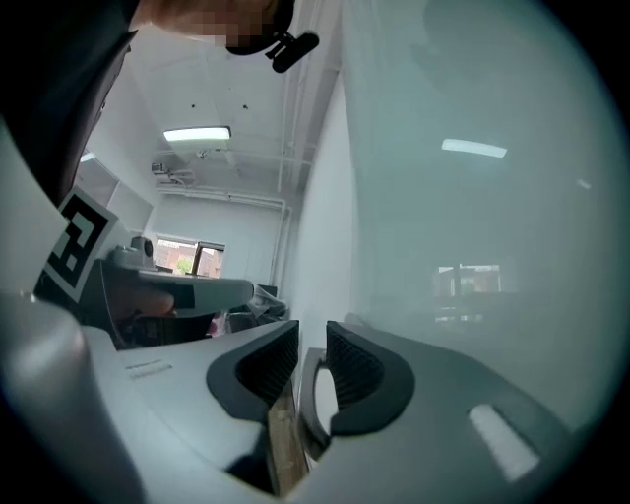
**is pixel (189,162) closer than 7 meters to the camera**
Yes.

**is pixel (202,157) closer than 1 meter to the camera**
No.

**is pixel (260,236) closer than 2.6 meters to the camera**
No.

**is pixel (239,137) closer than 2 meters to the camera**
No.

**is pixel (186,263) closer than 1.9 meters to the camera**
No.

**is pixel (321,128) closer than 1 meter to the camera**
No.

